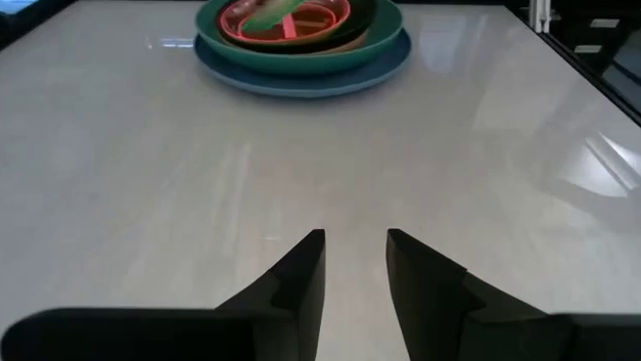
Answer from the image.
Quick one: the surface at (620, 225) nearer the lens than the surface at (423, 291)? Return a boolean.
False
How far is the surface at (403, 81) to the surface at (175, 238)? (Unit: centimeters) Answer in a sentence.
The distance is about 28.6 cm.
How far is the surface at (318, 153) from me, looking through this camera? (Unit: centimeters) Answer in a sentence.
That's 28.5 cm.
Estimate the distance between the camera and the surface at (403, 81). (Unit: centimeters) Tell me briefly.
Somewhere near 37.3 cm.
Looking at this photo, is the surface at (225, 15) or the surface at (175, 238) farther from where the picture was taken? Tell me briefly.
The surface at (225, 15).
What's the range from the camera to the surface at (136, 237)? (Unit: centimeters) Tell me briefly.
Approximately 22.4 cm.
